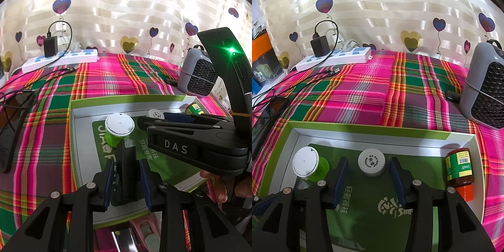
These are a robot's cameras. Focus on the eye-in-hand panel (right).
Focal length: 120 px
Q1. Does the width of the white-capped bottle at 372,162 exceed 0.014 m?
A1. Yes

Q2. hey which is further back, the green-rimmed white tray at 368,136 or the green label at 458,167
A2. The green-rimmed white tray

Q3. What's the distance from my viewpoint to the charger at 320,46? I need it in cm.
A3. 27.3 cm

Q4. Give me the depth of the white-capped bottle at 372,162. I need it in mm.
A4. 112 mm

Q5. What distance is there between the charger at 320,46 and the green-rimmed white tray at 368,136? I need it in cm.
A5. 32.5 cm

